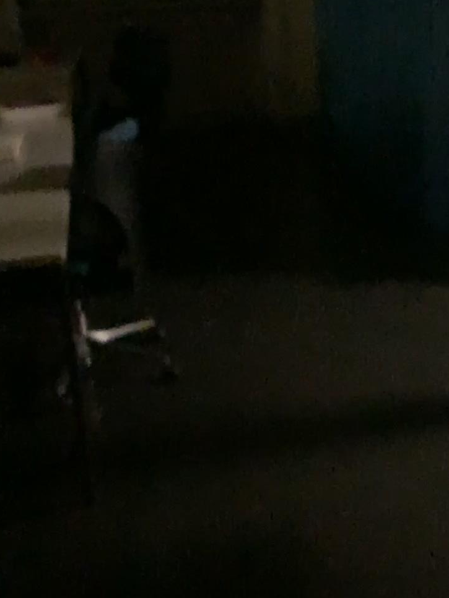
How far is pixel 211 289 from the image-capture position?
4.38m

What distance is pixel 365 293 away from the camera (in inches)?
165

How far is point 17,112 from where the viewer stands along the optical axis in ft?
14.0

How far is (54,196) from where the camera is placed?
3086mm

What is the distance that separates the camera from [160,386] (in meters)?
3.49

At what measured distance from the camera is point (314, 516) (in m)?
2.66

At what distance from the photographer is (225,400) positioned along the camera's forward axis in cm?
335

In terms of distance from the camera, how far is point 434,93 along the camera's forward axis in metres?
4.81

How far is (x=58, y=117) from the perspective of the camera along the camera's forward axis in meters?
4.12
